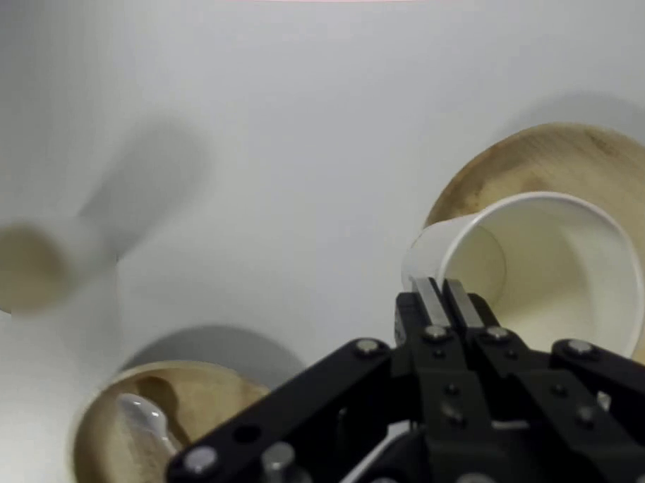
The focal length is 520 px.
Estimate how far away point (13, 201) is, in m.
0.477
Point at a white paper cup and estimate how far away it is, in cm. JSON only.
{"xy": [37, 256], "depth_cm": 40.1}
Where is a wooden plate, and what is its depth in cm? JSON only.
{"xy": [577, 159], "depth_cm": 44.6}
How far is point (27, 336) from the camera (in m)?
0.505
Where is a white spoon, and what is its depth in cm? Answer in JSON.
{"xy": [144, 417], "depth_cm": 50.3}
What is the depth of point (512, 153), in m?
0.437
